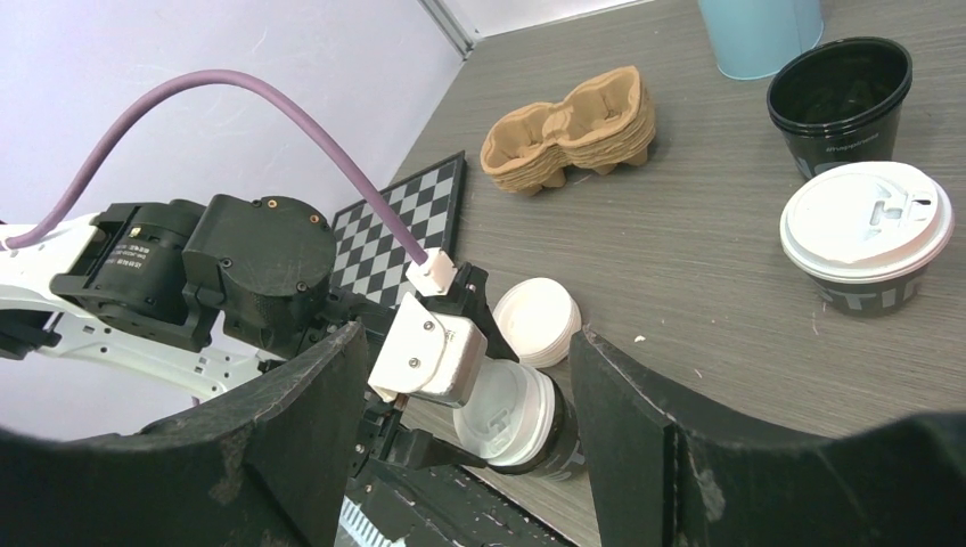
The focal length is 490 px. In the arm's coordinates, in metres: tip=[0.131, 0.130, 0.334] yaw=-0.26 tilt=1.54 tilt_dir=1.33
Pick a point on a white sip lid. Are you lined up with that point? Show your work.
White sip lid: at (867, 217)
Where the gripper would land if lowered straight down: (728, 525)
Gap right in the picture ≈ 0.153 m
Gap up in the picture ≈ 0.144 m
Picture right, in the arm's axes = (cos(yaw), sin(yaw)) = (cos(-0.26), sin(-0.26)) = (0.966, -0.257)
Picture up, in the arm's axes = (-sin(yaw), cos(yaw)) = (0.257, 0.966)
Move = gap right · picture right + gap up · picture up = 0.153 · (0.966, -0.257) + 0.144 · (0.257, 0.966) = (0.185, 0.100) m
Goal = tip + move = (0.131, 0.130) + (0.185, 0.100) = (0.316, 0.230) m
Distance to move = √(0.185² + 0.100²) = 0.210 m
Lined up (within 0.02 m)? 0.210 ≥ 0.02, so no
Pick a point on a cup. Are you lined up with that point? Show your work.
Cup: at (840, 88)
Where the gripper would land if lowered straight down: (728, 525)
Gap right in the picture ≈ 0.196 m
Gap up in the picture ≈ 0.297 m
Picture right, in the arm's axes = (cos(yaw), sin(yaw)) = (cos(-0.26), sin(-0.26)) = (0.966, -0.257)
Picture up, in the arm's axes = (-sin(yaw), cos(yaw)) = (0.257, 0.966)
Move = gap right · picture right + gap up · picture up = 0.196 · (0.966, -0.257) + 0.297 · (0.257, 0.966) = (0.266, 0.237) m
Goal = tip + move = (0.131, 0.130) + (0.266, 0.237) = (0.397, 0.367) m
Distance to move = √(0.266² + 0.237²) = 0.356 m
Lined up (within 0.02 m)? 0.356 ≥ 0.02, so no
